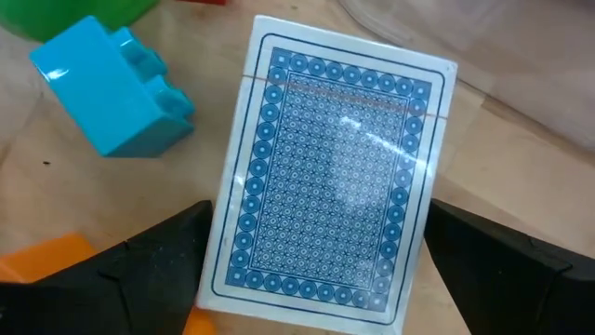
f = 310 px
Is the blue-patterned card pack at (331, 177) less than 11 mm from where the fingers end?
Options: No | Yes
No
